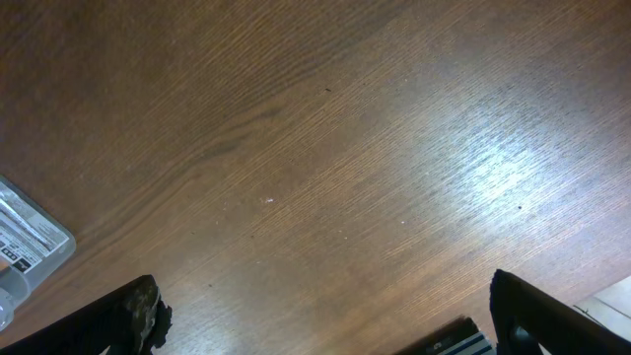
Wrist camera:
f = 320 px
<question>Tell me the along-axis distance from the gripper's tips to the container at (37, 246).</question>
<answer>6.1 in.</answer>
<question>Is the container further left than the gripper is? Answer yes or no.</question>
<answer>Yes.</answer>
